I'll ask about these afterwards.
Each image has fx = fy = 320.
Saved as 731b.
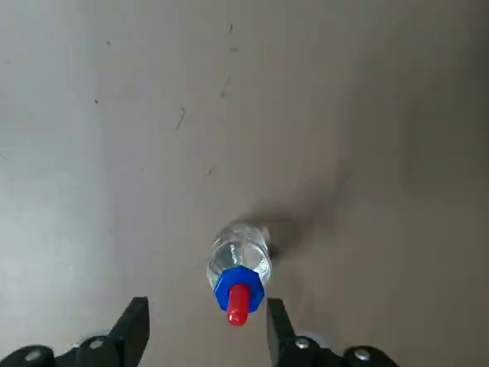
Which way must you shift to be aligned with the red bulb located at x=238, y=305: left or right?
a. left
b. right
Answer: b
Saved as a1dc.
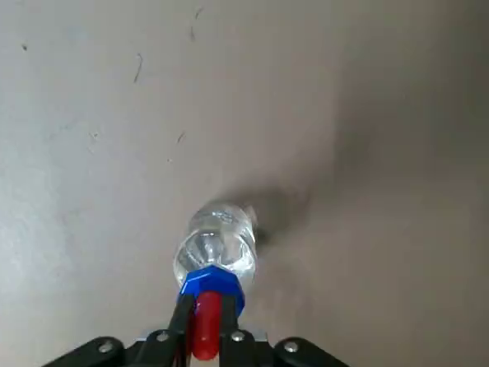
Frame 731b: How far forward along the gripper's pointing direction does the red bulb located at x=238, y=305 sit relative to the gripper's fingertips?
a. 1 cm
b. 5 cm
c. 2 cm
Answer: b
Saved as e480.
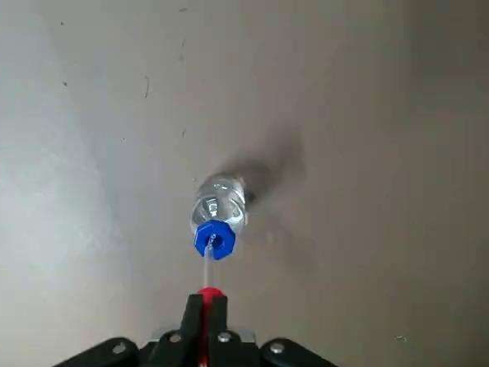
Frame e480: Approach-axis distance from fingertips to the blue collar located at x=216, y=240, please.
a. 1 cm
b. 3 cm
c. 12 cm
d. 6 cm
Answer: c
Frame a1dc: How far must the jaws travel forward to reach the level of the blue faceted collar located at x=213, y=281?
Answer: 1 cm.
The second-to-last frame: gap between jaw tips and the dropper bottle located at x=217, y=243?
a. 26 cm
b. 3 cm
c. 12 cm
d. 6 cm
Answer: d
